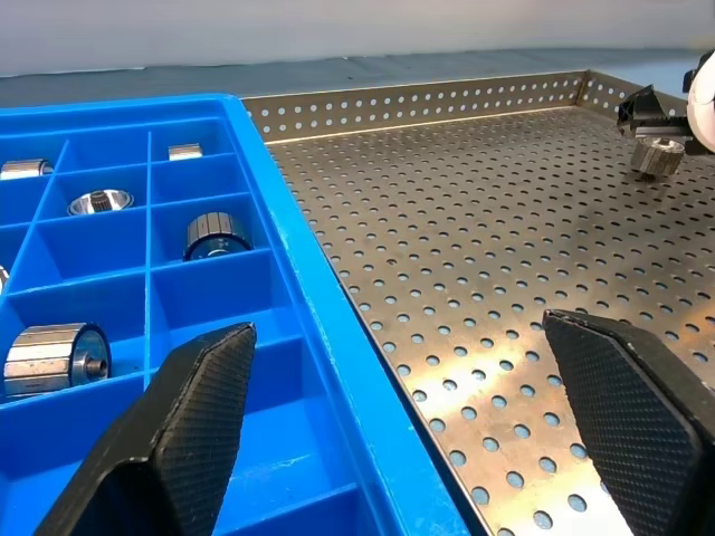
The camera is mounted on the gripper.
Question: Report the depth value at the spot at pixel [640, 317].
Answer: 24.1cm

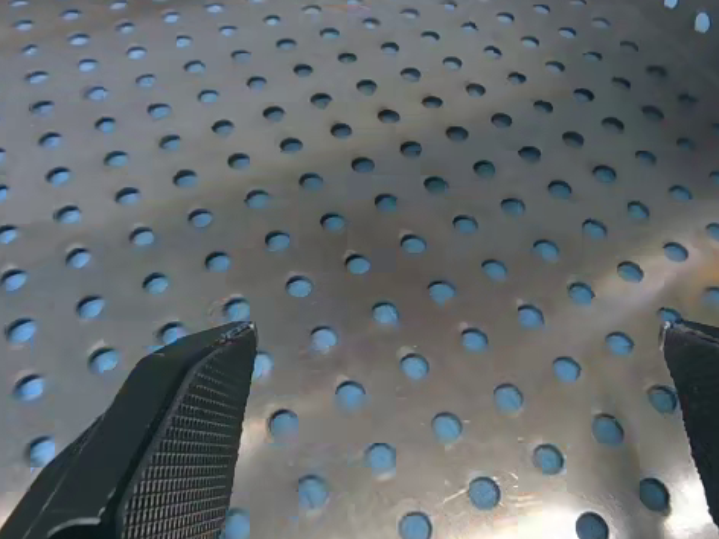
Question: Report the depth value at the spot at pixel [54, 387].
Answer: 13.9cm

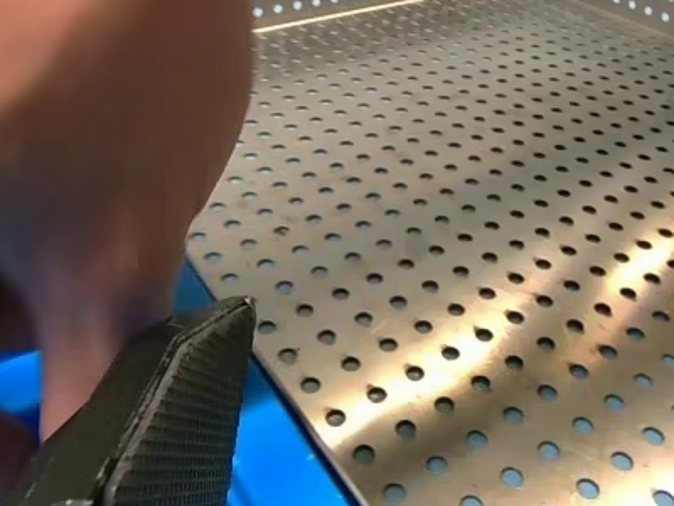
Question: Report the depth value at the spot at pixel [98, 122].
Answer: 9.5cm

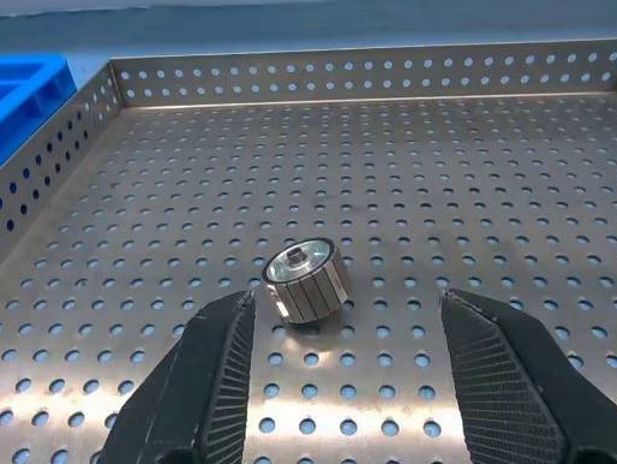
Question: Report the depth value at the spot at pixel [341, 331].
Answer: 21.8cm

